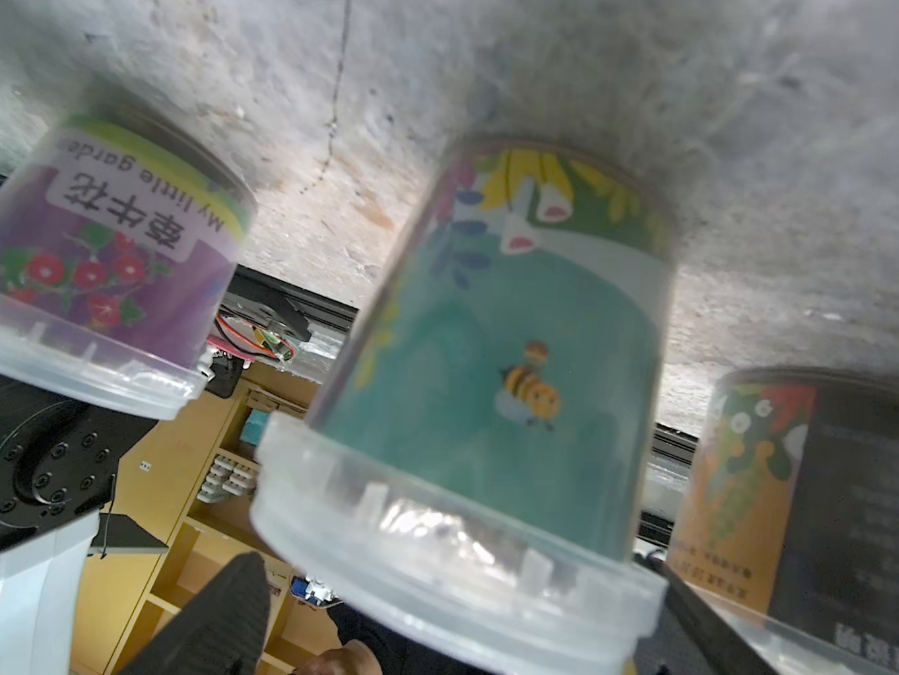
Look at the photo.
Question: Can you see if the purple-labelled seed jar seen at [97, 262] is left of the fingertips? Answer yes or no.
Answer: yes

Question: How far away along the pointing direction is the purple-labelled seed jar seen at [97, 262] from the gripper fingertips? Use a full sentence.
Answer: The approach-axis offset between the TCP and the purple-labelled seed jar seen at [97, 262] is 37 millimetres.

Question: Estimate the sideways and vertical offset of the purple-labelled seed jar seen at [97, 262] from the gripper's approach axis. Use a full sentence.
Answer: The sideways and vertical offset from the gripper's axis to the purple-labelled seed jar seen at [97, 262] is 82 millimetres left and 55 millimetres up.

